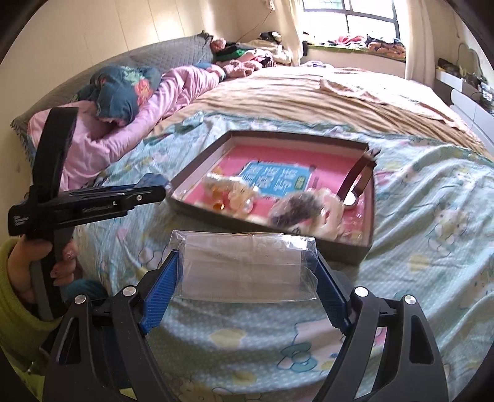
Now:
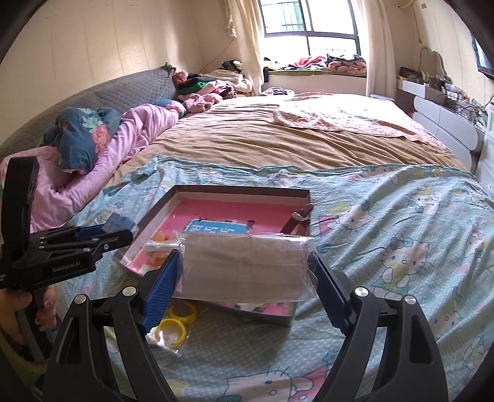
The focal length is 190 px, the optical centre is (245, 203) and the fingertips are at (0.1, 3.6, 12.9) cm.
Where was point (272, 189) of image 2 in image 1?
[332, 139]
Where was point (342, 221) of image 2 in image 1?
[398, 176]
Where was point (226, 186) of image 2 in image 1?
[285, 133]
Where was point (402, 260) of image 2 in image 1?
[449, 219]
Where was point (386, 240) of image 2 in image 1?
[435, 199]
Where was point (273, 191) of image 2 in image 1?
[333, 141]
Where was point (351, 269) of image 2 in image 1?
[409, 218]
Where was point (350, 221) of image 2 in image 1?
[405, 177]
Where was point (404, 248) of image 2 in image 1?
[450, 210]
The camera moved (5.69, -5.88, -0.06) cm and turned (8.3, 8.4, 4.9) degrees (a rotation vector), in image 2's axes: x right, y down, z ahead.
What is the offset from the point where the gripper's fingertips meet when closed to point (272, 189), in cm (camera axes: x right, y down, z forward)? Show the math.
In image 1: (332, 139)
Lens distortion: too large to triangulate
Depth ≈ 35.1 cm
Right of the camera = (x - centre x) × depth / focal length = (272 - 245) × 35.1 / 190 = 5.0 cm
Down from the camera = (y - centre y) × depth / focal length = (189 - 203) × 35.1 / 190 = -2.6 cm
Offset = (right, down, depth) - fingertips = (5.0, -2.6, 35.1) - (0.1, 3.6, 12.9) = (4.9, -6.2, 22.2) cm
Would closing now pinch that exact spot? no
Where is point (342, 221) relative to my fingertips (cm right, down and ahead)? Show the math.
In image 1: (398, 176)
Lens distortion: too large to triangulate
Depth ≈ 28.3 cm
Right of the camera ≈ 16.1 cm
Down from the camera ≈ 3.0 cm
Offset = (right, down, depth) - fingertips = (16.1, 3.0, 28.3) - (0.1, 3.6, 12.9) = (16.0, -0.6, 15.4) cm
Would closing now pinch that exact spot? no
